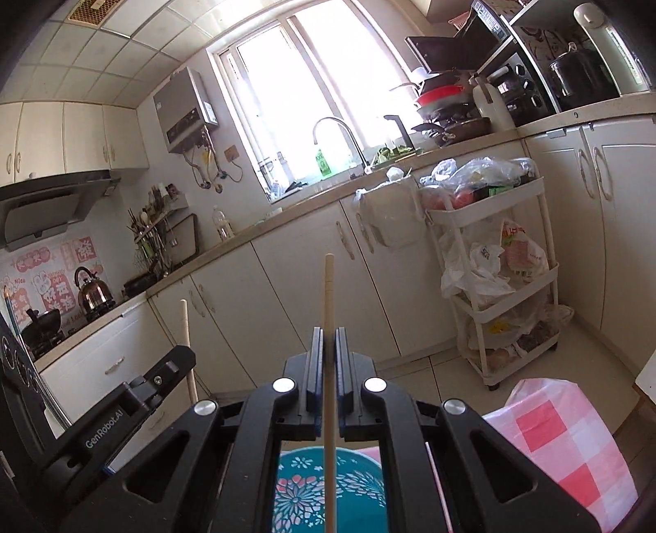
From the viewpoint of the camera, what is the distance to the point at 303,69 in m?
1.247

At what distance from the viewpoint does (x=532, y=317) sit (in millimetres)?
613

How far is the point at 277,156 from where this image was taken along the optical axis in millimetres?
1399

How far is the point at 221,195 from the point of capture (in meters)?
1.440

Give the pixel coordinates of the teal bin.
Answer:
(361, 488)

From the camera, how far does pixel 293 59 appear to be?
123.2cm

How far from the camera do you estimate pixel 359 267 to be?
2.921 ft

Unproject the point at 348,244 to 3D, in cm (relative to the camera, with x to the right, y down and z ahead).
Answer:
(7.2, -7.6, 87.3)

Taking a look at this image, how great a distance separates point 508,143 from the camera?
65.8 cm

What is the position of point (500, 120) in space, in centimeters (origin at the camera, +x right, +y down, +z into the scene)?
(69.1, -59.6, 71.0)

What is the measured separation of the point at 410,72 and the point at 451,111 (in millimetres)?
502

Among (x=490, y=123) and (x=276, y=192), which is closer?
(x=490, y=123)

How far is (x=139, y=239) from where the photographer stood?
4.724ft

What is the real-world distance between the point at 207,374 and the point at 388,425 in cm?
143.7

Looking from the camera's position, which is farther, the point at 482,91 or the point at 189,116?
the point at 189,116

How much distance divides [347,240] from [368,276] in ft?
0.480

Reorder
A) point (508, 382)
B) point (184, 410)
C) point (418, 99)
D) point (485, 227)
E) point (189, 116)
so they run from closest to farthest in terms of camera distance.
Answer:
point (485, 227) < point (508, 382) < point (418, 99) < point (184, 410) < point (189, 116)

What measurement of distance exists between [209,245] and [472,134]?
61.10 inches

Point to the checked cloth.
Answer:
(566,443)
